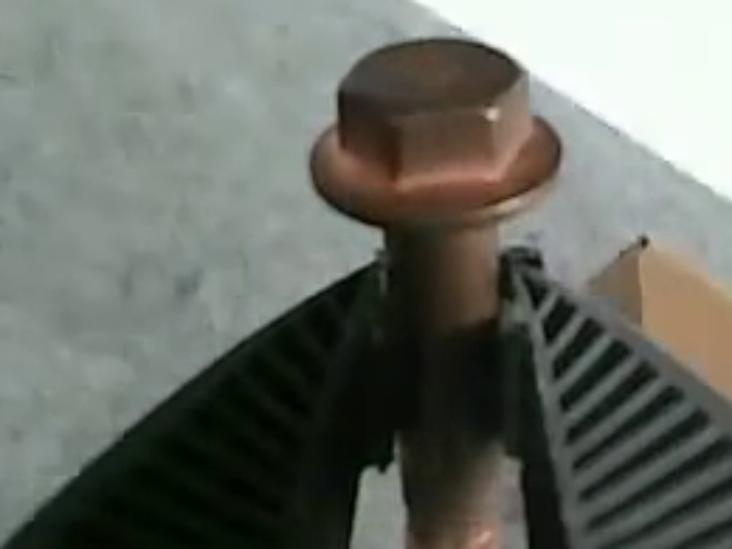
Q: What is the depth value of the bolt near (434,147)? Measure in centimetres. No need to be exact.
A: 11 centimetres
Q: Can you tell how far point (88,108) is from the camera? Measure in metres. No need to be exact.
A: 0.37 metres
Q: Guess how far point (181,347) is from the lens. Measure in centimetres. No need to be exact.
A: 33 centimetres
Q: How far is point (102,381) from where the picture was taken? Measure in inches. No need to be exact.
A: 12 inches
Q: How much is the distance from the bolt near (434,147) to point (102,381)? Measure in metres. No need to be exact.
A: 0.22 metres
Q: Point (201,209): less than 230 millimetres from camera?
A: no
